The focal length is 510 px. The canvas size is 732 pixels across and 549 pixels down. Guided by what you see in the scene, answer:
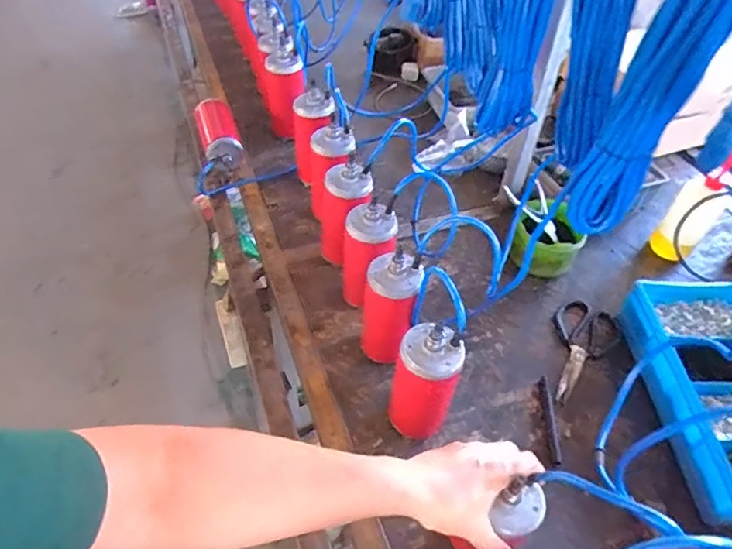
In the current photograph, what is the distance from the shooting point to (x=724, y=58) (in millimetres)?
1027

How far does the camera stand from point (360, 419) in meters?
0.716

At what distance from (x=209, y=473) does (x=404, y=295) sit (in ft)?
1.138

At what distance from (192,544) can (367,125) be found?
32.50 inches

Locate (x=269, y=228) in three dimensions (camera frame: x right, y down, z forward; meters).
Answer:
(-0.175, -0.084, 0.929)

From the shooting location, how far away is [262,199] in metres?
1.006

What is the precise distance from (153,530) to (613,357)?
695 mm

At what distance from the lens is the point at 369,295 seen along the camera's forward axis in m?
0.781

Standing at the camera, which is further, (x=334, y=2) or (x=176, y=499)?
(x=334, y=2)

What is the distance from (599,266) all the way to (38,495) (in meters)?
0.890

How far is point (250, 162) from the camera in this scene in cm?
103.8

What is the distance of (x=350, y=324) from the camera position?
0.819 metres

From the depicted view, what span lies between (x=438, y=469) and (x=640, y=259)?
2.185ft

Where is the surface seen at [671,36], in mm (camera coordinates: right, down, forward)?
(219, -172, 371)

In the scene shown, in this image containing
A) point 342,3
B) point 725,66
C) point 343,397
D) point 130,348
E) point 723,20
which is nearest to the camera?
point 723,20

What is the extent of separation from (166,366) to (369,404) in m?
1.460

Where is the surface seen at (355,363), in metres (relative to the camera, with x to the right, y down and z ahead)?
(-0.017, 0.135, 0.776)

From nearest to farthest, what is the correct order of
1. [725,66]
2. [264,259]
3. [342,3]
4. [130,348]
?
1. [264,259]
2. [725,66]
3. [342,3]
4. [130,348]

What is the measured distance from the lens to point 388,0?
0.897m

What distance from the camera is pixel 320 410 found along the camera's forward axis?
0.734 m

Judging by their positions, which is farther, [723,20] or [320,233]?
[320,233]

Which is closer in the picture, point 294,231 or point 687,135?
point 294,231

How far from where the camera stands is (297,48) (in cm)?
101.6
